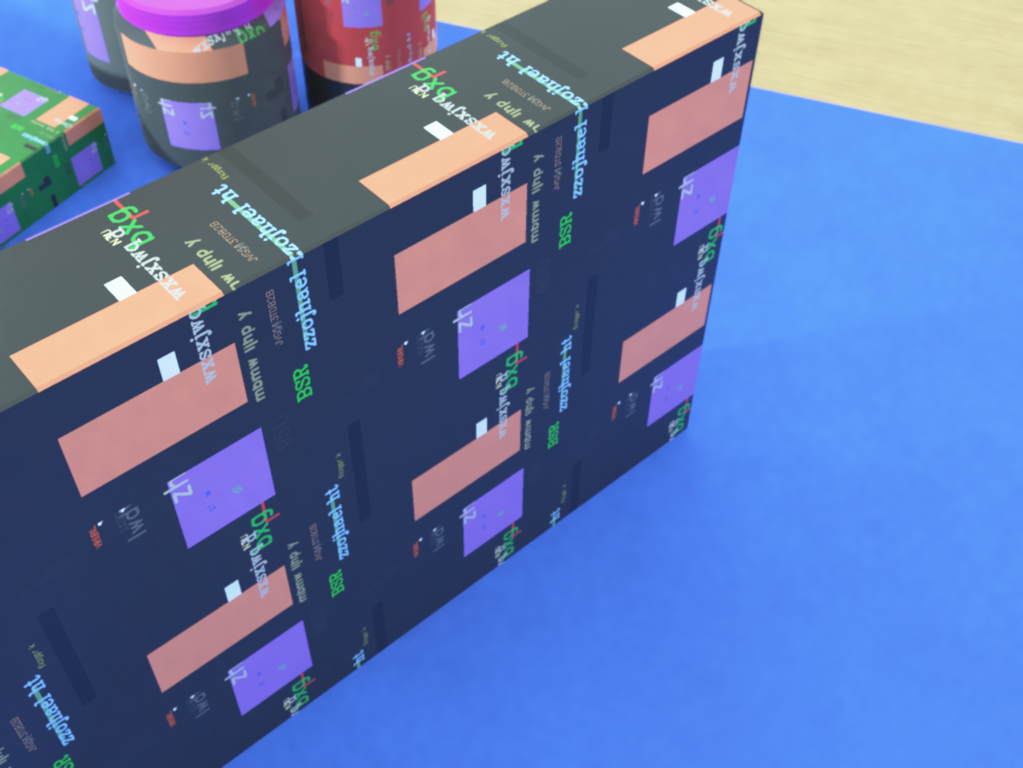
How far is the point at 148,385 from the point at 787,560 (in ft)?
0.953

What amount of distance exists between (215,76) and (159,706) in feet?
1.141

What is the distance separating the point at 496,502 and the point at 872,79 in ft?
5.692

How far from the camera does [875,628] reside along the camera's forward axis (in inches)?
18.53

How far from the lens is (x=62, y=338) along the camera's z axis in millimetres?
283

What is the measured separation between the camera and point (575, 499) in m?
0.501

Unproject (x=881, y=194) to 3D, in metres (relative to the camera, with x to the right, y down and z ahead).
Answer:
(0.200, -0.102, 0.653)

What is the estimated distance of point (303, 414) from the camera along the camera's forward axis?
13.52 inches

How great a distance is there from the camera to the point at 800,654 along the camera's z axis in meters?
0.462

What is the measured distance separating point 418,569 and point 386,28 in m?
0.314

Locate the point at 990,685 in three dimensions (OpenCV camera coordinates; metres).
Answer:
(0.181, 0.114, 0.455)

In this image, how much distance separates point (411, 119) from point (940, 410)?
31.5 cm

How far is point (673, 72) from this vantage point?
1.218 ft

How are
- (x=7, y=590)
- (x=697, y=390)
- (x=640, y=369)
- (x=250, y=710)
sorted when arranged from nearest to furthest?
1. (x=7, y=590)
2. (x=250, y=710)
3. (x=640, y=369)
4. (x=697, y=390)

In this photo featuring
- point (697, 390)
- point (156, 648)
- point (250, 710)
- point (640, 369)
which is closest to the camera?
point (156, 648)

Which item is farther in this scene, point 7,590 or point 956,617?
point 956,617

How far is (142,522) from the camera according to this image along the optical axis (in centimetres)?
32.3

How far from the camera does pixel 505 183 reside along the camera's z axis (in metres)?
0.346

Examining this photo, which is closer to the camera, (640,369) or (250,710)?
(250,710)

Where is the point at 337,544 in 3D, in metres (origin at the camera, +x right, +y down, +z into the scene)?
(-0.057, 0.053, 0.395)

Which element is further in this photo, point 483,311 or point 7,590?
point 483,311

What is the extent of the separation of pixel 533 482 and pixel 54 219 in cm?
32.2

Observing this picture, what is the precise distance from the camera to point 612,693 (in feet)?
1.478
